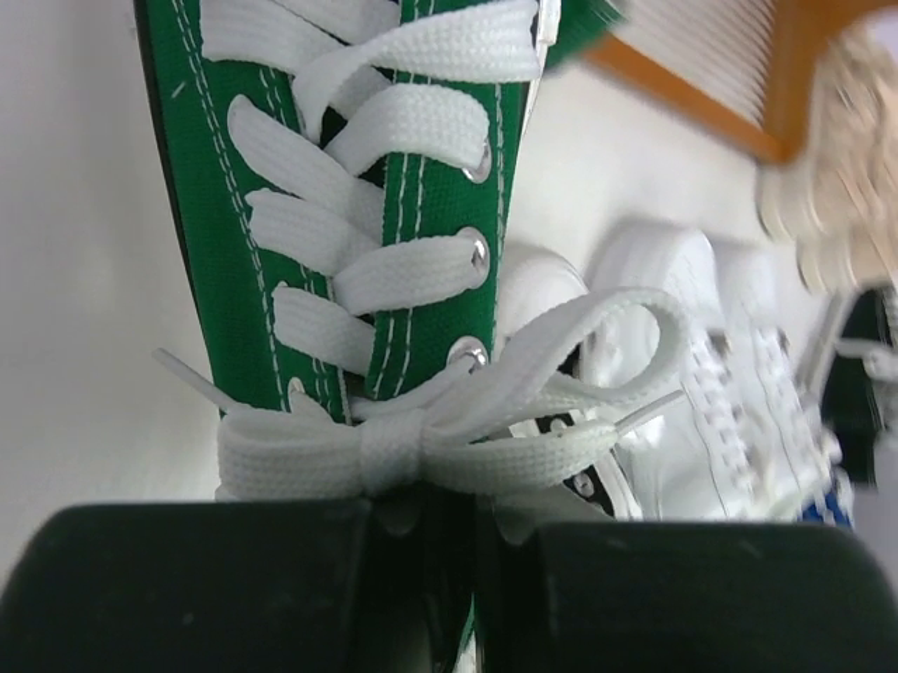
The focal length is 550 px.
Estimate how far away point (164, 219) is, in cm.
22.6
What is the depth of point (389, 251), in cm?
8.9
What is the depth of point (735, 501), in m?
0.317
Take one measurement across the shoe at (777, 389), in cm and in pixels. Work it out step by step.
True size ≈ 19.7 cm
Edge pixels: (734, 244), (811, 499)
Apparent size = √((811 - 734)² + (499 - 244)²) = 266 px
